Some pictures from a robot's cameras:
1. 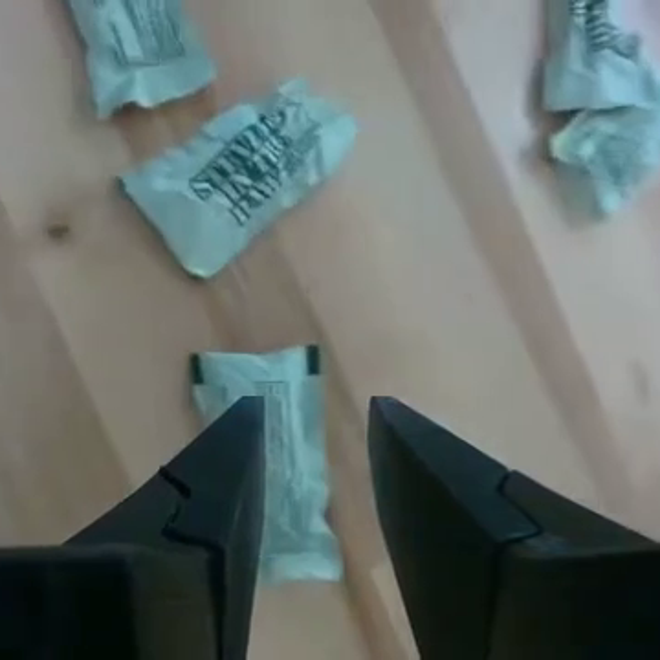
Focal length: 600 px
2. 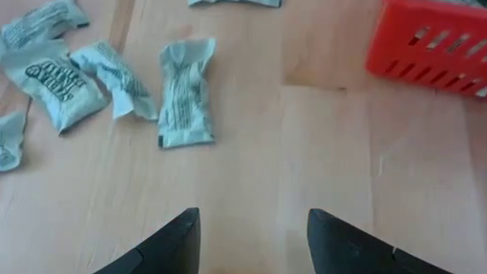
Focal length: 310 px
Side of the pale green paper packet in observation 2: left.
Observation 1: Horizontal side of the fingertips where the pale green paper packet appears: left
